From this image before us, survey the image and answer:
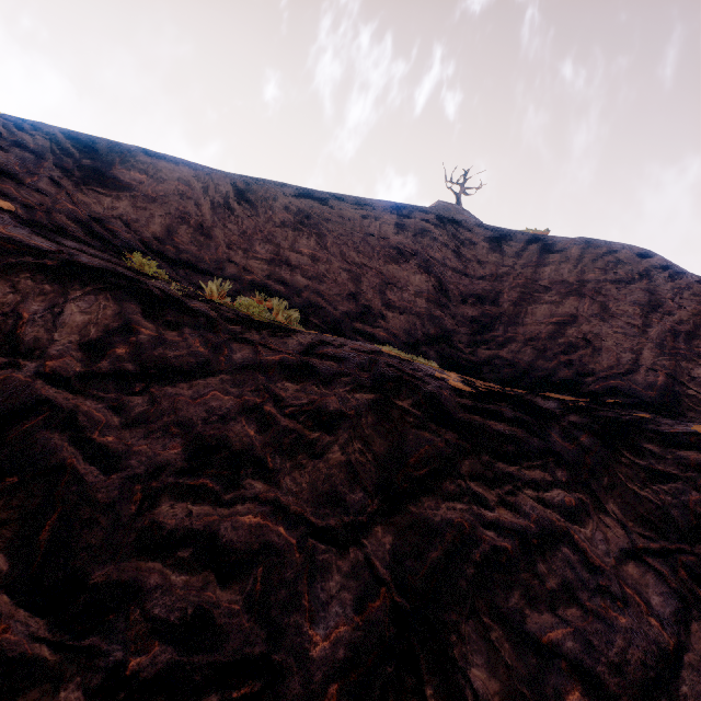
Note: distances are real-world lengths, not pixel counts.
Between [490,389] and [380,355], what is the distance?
6.37 feet

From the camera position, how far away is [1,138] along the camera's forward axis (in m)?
5.75

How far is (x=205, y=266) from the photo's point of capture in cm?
684

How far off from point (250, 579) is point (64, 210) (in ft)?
20.2

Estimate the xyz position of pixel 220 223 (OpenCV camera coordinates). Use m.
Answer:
(-2.93, -2.86, 7.91)

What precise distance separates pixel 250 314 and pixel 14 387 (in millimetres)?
2812

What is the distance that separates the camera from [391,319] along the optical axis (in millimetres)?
8055

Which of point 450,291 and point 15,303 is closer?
point 15,303

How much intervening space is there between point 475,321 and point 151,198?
791 centimetres

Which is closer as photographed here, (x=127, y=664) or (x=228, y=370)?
(x=127, y=664)

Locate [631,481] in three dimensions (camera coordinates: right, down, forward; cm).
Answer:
(308, 143, 384)

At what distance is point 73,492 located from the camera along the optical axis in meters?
2.43

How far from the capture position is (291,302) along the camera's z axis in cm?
729

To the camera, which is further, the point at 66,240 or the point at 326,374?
the point at 66,240

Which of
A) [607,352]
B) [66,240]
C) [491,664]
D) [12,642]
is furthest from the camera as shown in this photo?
[607,352]

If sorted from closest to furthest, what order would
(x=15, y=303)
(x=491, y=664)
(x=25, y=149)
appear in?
(x=491, y=664), (x=15, y=303), (x=25, y=149)

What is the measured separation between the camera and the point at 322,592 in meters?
2.33

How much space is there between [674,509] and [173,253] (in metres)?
8.05

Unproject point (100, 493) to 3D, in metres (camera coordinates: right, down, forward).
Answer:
(-1.76, 1.01, 2.47)

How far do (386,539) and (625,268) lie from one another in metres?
9.91

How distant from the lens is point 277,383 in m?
3.89

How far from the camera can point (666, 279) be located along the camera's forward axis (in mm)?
8562

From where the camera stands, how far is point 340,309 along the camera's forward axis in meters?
7.67
